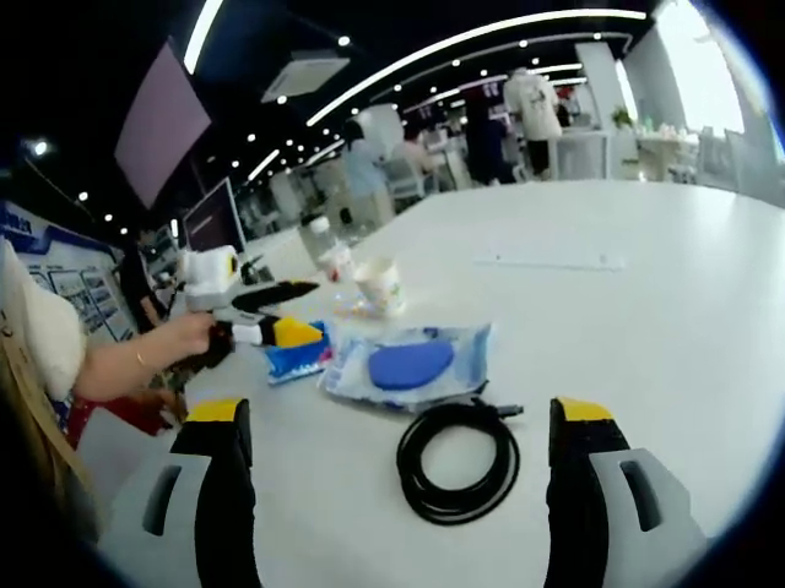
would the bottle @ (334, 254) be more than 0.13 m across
no

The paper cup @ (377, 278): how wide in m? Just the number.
0.058

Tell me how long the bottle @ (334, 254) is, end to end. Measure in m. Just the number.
0.114

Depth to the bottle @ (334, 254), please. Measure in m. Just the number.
0.432

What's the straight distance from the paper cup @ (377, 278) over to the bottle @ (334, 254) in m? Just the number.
0.106

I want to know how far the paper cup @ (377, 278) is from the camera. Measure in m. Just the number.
0.376

